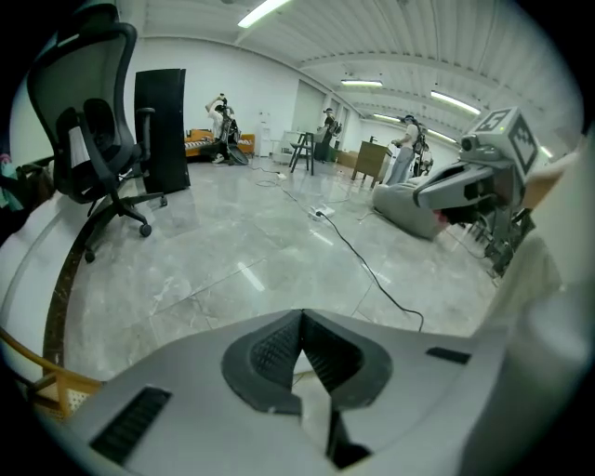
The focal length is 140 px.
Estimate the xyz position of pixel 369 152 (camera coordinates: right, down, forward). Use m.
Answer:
(1.225, -1.545, 2.145)

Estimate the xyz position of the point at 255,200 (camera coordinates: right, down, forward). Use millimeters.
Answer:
(-362, -302, 1050)

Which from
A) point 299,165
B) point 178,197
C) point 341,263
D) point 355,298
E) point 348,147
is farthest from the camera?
point 348,147

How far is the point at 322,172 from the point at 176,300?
2900 mm

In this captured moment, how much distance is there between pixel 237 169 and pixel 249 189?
0.98 metres

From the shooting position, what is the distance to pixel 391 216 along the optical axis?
3.855 ft

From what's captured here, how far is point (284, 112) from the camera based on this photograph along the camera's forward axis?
333.5cm

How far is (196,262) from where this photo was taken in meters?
0.49

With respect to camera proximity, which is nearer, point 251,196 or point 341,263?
point 341,263

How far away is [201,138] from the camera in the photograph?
2137 millimetres

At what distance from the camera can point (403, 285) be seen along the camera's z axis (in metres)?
0.58

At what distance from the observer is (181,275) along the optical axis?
430 millimetres

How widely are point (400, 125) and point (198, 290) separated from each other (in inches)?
321.17

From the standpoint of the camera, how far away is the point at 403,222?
1094 mm

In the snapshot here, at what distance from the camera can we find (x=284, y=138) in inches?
151.43

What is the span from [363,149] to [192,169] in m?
2.90

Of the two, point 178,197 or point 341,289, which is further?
point 178,197

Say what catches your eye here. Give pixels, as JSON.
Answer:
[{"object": "office chair", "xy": [92, 140]}]
